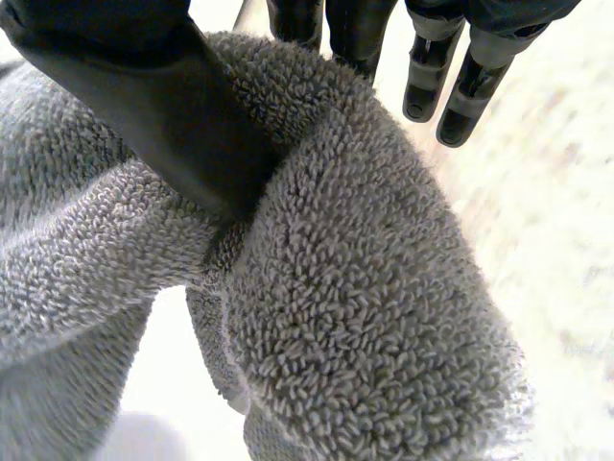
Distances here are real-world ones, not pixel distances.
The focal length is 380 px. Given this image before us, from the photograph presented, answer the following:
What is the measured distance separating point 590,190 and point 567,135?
0.086 m

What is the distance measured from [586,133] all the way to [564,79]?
8.8 centimetres

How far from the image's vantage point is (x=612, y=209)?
0.511 meters

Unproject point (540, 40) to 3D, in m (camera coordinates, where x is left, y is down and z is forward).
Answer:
(-0.361, -0.284, 0.570)

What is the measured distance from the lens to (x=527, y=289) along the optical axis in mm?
562

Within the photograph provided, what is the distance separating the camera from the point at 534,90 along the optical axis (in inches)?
22.46

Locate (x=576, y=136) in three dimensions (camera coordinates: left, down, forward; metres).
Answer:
(-0.392, -0.130, 0.538)

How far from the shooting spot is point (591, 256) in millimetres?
521

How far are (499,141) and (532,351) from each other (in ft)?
1.061

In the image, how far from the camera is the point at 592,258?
521 millimetres

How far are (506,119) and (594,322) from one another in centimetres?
32.0

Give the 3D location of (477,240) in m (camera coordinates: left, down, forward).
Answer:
(-0.278, 0.021, 0.604)

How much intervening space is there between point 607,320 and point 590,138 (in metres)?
0.252

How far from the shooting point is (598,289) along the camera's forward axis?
515mm

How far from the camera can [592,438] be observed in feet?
1.673

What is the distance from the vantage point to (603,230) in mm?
515

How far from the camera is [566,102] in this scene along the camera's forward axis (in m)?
0.547

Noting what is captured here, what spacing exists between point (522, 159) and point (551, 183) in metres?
0.054
